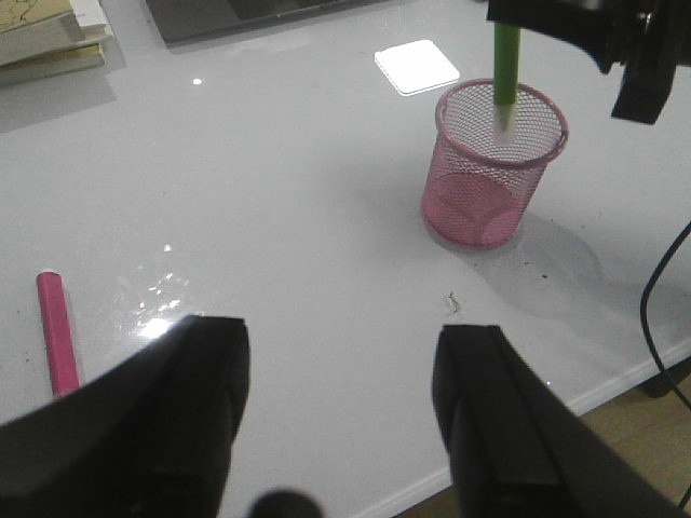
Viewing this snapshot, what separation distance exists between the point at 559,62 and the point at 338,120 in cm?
25.4

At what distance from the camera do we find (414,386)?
0.346 meters

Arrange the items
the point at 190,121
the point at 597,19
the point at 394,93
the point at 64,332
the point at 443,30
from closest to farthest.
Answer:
the point at 597,19, the point at 64,332, the point at 190,121, the point at 394,93, the point at 443,30

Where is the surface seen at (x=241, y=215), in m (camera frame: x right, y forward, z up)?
(-0.085, 0.427, 0.016)

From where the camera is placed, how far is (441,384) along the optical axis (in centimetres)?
10.7

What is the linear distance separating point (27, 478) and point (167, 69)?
20.87 inches

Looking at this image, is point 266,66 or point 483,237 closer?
point 483,237

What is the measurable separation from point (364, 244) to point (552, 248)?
14.7 cm

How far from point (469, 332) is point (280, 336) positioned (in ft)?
0.887

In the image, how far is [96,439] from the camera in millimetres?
70

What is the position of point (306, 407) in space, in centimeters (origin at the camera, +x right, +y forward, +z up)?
(-2.5, 33.6, -10.9)

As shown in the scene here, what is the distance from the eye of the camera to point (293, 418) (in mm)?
331

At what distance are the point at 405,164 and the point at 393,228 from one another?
0.072 meters

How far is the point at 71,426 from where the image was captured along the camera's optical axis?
7.3cm

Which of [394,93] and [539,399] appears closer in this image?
[539,399]

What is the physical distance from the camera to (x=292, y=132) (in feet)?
1.595

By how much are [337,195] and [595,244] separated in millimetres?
209

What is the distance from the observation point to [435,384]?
0.113 meters

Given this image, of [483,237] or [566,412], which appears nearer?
[566,412]

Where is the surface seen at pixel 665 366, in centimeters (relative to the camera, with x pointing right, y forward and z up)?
(21.7, 36.2, -8.9)

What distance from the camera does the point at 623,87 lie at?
0.254 m

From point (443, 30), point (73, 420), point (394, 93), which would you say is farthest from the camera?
point (443, 30)

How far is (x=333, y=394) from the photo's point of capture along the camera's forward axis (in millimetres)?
341
